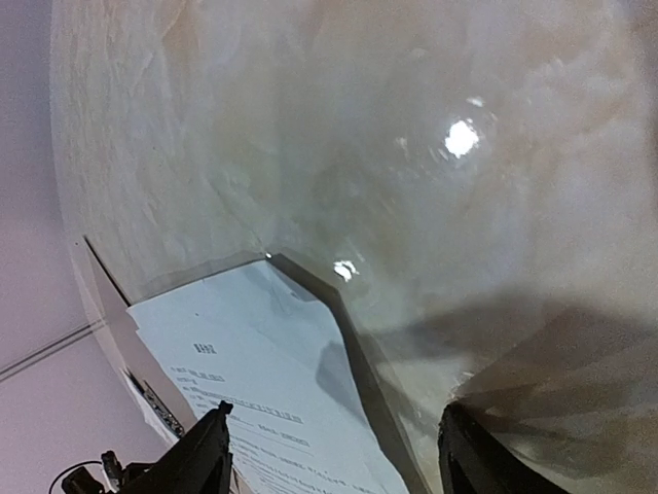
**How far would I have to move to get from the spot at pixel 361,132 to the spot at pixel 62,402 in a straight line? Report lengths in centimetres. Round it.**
114 centimetres

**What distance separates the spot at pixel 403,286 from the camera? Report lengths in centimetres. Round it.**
9 centimetres

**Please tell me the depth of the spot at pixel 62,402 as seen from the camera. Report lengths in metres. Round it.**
0.74 metres

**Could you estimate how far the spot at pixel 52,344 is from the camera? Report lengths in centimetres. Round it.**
81 centimetres

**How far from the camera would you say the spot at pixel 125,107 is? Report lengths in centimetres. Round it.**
16 centimetres

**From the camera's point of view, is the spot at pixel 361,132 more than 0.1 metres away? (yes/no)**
no

